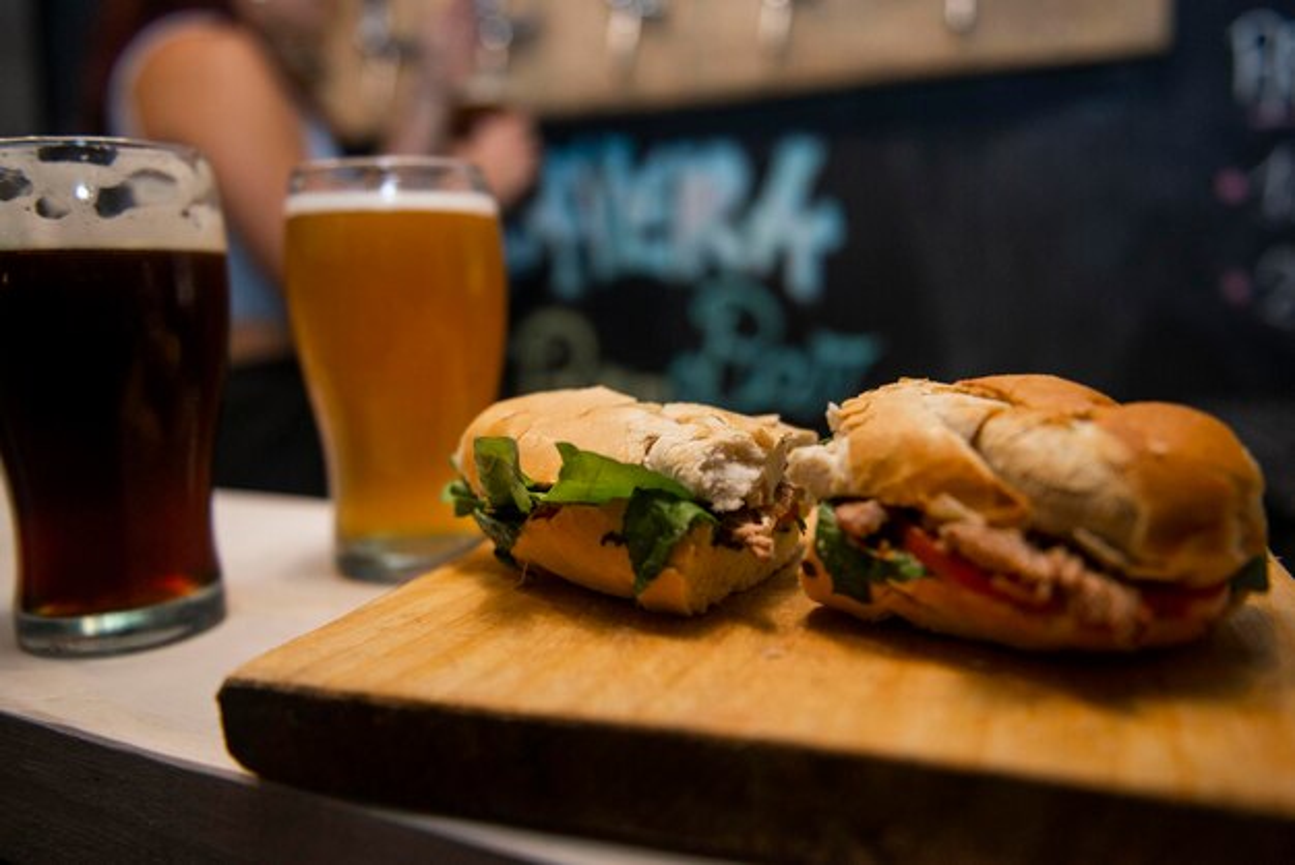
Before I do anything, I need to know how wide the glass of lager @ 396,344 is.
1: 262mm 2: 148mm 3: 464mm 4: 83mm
4

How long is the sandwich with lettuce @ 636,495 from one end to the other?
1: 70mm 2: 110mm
2

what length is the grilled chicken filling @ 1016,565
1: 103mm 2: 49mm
1

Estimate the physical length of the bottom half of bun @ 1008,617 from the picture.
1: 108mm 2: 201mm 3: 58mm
1

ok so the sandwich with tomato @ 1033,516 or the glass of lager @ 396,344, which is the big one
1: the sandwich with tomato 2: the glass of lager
2

